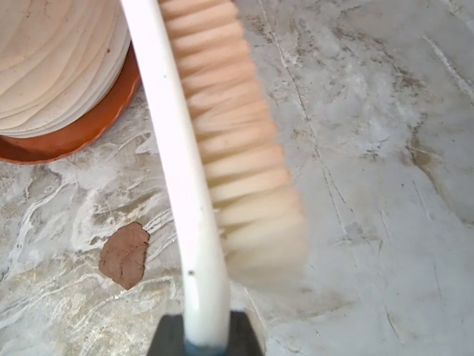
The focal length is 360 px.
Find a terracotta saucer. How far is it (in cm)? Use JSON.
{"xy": [41, 149], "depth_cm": 33.0}
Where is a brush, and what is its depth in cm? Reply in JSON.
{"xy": [236, 205], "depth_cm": 9.0}
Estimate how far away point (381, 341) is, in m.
0.27
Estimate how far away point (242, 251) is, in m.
0.09
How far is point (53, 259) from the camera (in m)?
0.33
